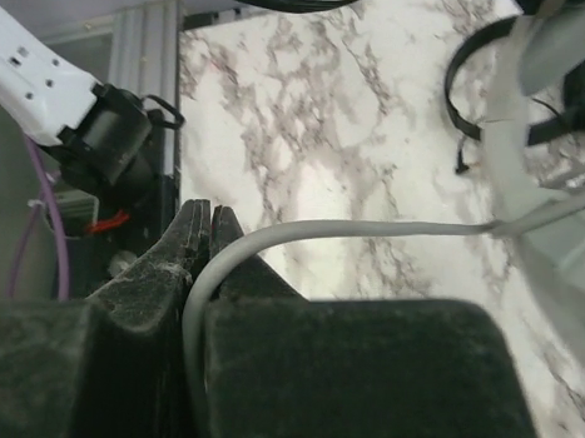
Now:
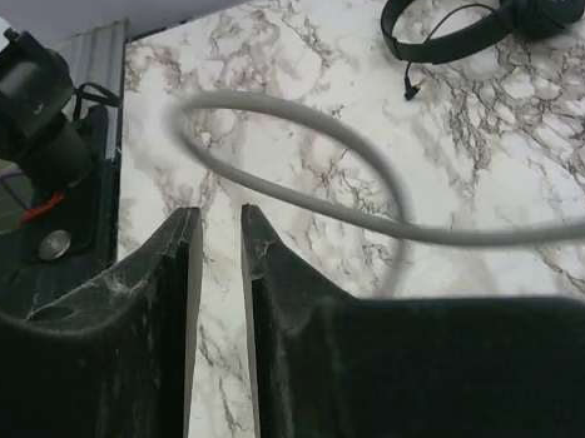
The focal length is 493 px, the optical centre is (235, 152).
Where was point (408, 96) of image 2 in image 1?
[459, 171]
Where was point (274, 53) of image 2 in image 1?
[333, 83]
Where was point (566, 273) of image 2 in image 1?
[566, 385]
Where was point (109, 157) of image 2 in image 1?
[168, 173]
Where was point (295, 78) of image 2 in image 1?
[352, 121]
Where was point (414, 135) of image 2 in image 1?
[458, 217]
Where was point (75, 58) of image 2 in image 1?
[127, 39]
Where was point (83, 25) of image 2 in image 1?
[135, 0]
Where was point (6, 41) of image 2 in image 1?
[94, 98]
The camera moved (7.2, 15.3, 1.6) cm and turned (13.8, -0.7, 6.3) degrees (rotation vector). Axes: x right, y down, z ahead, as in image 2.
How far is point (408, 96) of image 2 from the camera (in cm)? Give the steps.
Same point in image 1: (459, 171)
Lens distortion: small
Without the rotation = (459, 171) rotated by (-13.8, 0.7, -6.3) degrees = (481, 267)
Shift in y = 267 - 96 = 171 px
Pixels from centre = 267 - 152 = 115 px
Depth = (focal length * move down - pixels from centre * move ahead) / shift = (493 * 15.3 - 115 * 1.6) / 171 = (7542.9 - 184) / 171 = 7358.9 / 171 = 43.0 cm
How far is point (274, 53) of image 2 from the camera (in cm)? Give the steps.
Same point in image 1: (333, 83)
Lens distortion: small
Without the rotation = (333, 83) rotated by (-13.8, 0.7, -6.3) degrees = (337, 191)
Shift in y = 191 - 53 = 138 px
Pixels from centre = 191 - 152 = 39 px
Depth = (focal length * move down - pixels from centre * move ahead) / shift = (493 * 15.3 - 39 * 1.6) / 138 = (7542.9 - 62.4) / 138 = 7480.5 / 138 = 54.2 cm
